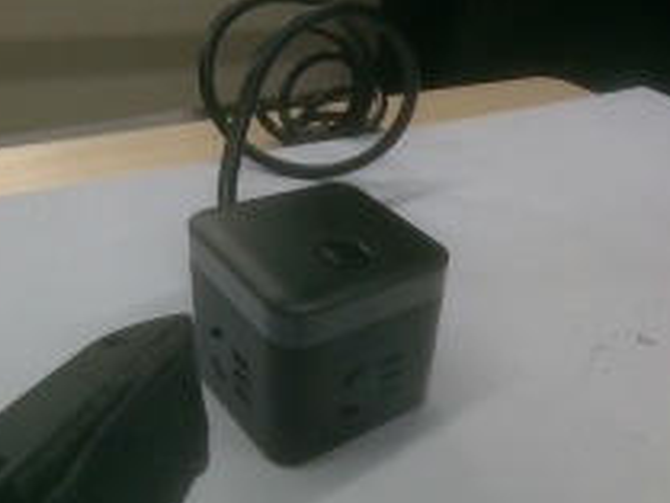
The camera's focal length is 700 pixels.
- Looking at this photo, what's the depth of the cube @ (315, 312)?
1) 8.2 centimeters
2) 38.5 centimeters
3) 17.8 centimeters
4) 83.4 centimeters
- 3) 17.8 centimeters
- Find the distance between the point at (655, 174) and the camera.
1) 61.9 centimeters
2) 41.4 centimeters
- 2) 41.4 centimeters
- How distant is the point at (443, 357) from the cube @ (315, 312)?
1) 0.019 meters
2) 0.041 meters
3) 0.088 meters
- 3) 0.088 meters
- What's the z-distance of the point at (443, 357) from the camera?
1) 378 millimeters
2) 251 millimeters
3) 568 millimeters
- 2) 251 millimeters
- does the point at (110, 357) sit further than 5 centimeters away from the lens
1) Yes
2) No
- 1) Yes
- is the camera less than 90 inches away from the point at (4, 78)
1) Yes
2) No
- 1) Yes
